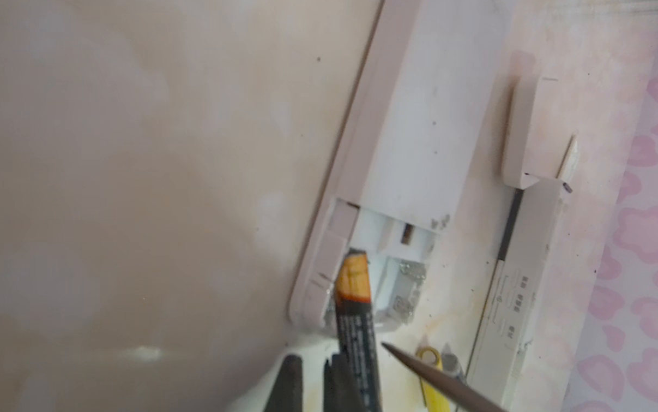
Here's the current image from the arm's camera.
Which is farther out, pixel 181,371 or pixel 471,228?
pixel 471,228
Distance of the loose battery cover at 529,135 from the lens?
roughly 182mm
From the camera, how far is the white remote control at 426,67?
roughly 96mm
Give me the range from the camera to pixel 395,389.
roughly 166mm
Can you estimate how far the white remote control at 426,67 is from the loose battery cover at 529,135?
roughly 113mm
